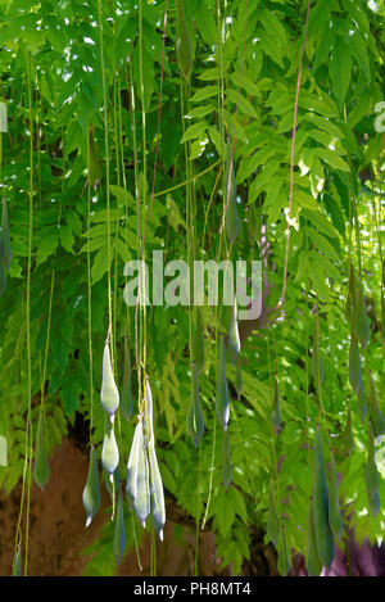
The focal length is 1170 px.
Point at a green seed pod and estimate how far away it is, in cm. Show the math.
Pixel: (321, 508)
Endpoints: (317, 430), (327, 567)
Apparent size = sqrt((327 - 317)**2 + (567 - 430)**2) = 137 px
Real size ~ 13.5 cm
Depth = focal length * real size / apparent size = 1170 * 13.5 / 137 = 115.3 cm
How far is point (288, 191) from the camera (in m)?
1.555
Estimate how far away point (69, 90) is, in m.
1.407
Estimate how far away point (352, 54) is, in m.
1.369
